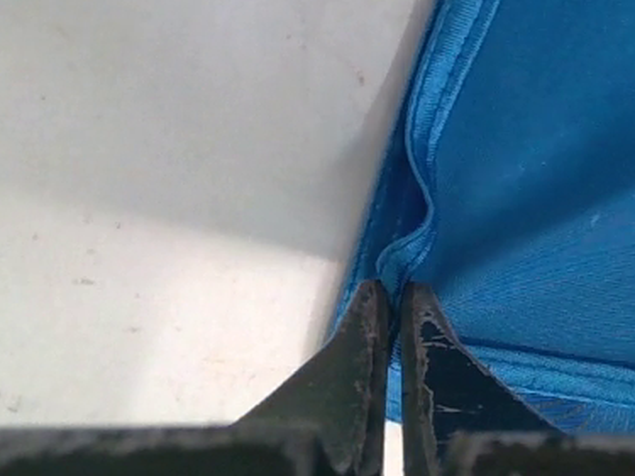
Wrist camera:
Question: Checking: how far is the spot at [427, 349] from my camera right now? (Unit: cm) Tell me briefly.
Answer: From the viewpoint of this photo, the spot at [427, 349] is 10.3 cm away.

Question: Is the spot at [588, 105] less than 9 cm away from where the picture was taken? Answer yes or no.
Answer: no

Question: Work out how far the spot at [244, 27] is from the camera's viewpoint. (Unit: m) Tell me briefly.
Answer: From the viewpoint of this photo, the spot at [244, 27] is 0.129 m away.

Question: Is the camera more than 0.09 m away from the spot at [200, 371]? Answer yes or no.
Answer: yes

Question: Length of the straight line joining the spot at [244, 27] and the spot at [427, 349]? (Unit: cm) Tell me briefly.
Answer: The spot at [244, 27] and the spot at [427, 349] are 6.5 cm apart.

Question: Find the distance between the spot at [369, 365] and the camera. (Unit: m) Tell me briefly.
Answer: The depth of the spot at [369, 365] is 0.098 m.

